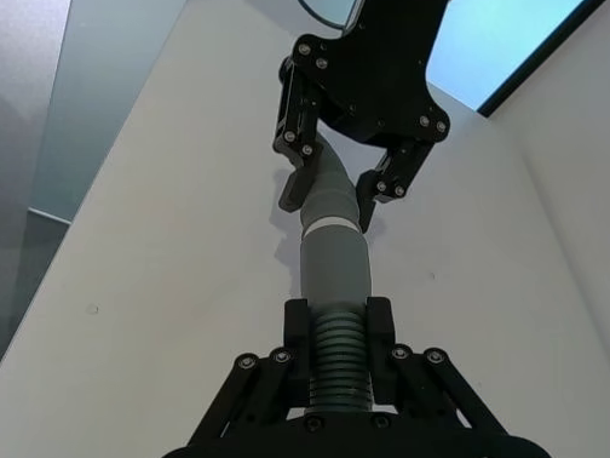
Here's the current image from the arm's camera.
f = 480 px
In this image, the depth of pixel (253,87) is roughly 439 millimeters.
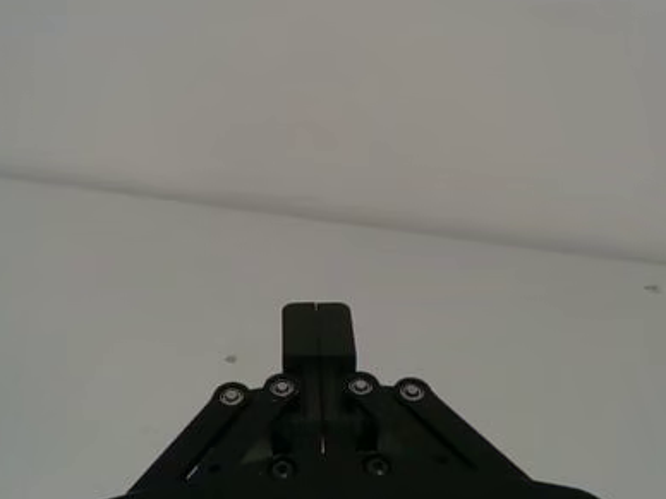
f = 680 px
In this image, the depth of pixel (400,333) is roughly 395 millimeters.
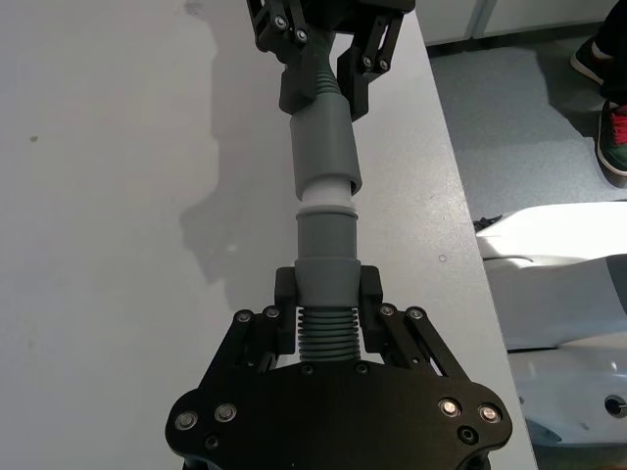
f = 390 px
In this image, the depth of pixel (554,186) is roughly 1028 millimeters.
